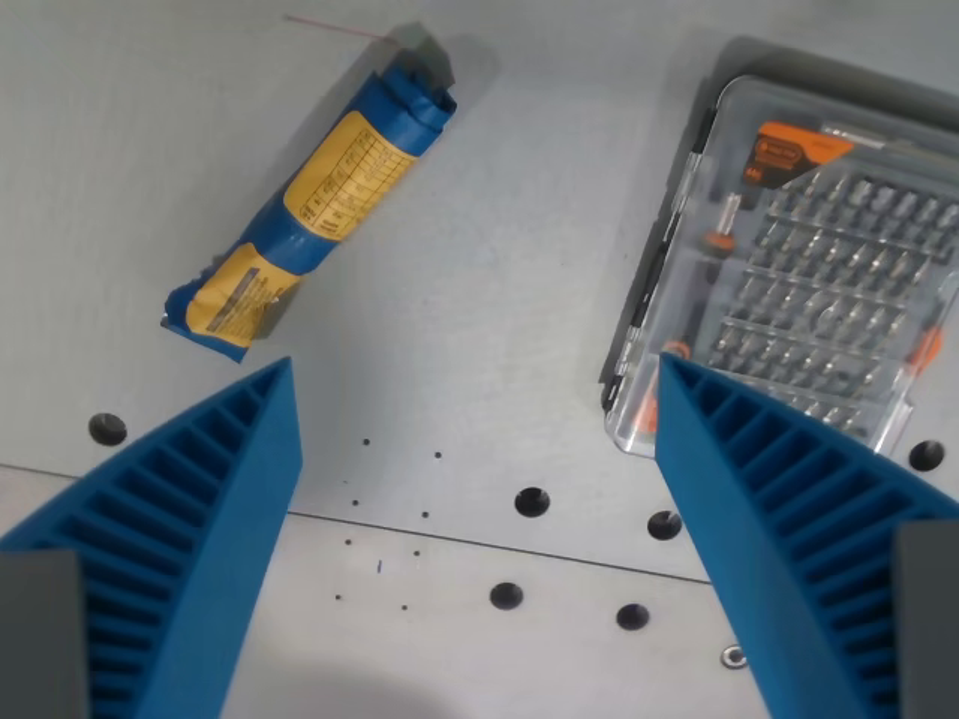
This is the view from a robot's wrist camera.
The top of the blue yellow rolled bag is 0.035 m above the tabletop.
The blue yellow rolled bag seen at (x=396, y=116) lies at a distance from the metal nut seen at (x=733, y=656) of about 0.358 m.
